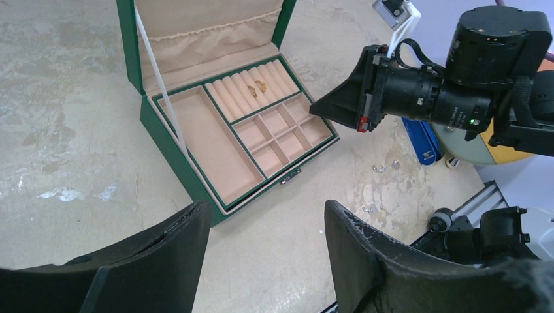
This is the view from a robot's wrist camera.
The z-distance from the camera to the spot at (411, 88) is 30.8 cm.
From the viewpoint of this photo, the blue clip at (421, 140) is 61.4 cm away.
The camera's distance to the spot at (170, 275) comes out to 9.4 cm.
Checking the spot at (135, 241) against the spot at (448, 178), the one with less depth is the spot at (135, 241).
